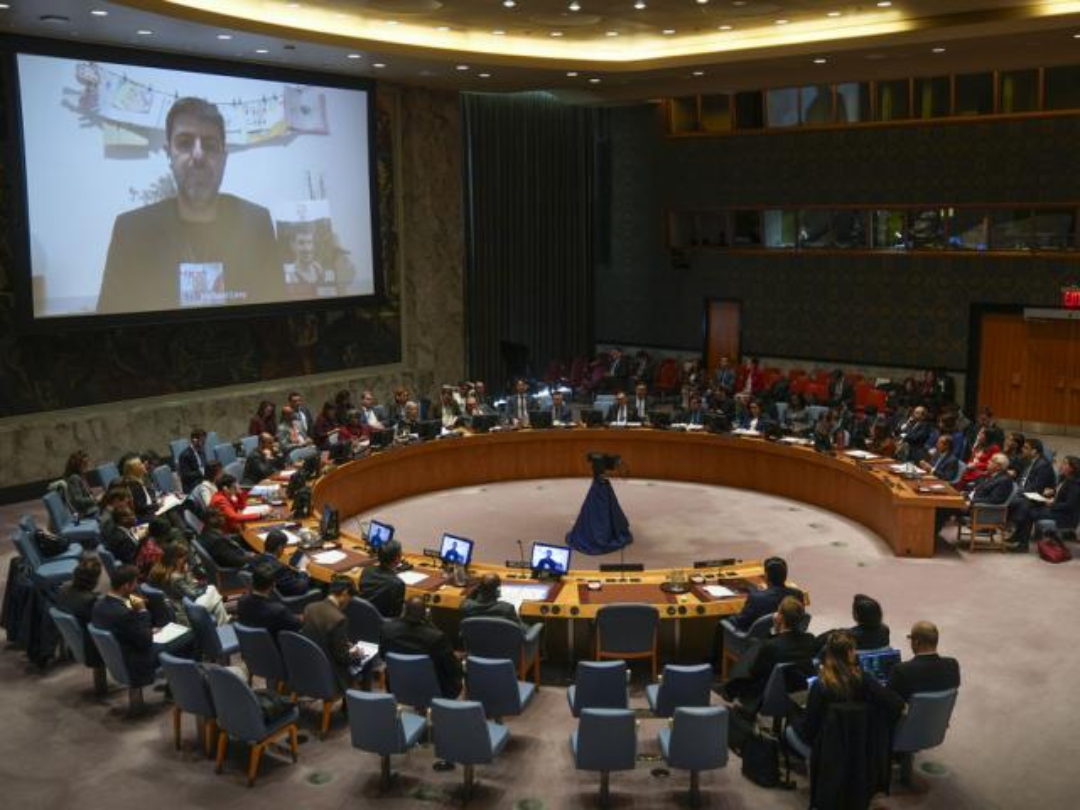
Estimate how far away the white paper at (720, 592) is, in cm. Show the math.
Endpoints: (705, 591), (736, 591)
Physical size ≈ 24.0 cm
Apparent size = 736 - 705 = 31 px
Focal length ≈ 1100 px
Distance = focal length * physical size / apparent size = 1100 * 24.0 / 31 = 851.6 cm
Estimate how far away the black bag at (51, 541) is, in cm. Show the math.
Endpoints: (35, 543), (68, 543)
Physical size ≈ 29.2 cm
Apparent size = 68 - 35 = 33 px
Distance = focal length * physical size / apparent size = 1100 * 29.2 / 33 = 973.3 cm
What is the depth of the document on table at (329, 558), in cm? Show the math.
Endpoints: (311, 557), (346, 557)
Physical size ≈ 29.9 cm
Apparent size = 346 - 311 = 35 px
Distance = focal length * physical size / apparent size = 1100 * 29.9 / 35 = 939.7 cm
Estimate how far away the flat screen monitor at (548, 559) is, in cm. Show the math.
Endpoints: (530, 559), (570, 559)
Physical size ≈ 32.8 cm
Apparent size = 570 - 530 = 40 px
Distance = focal length * physical size / apparent size = 1100 * 32.8 / 40 = 902.0 cm
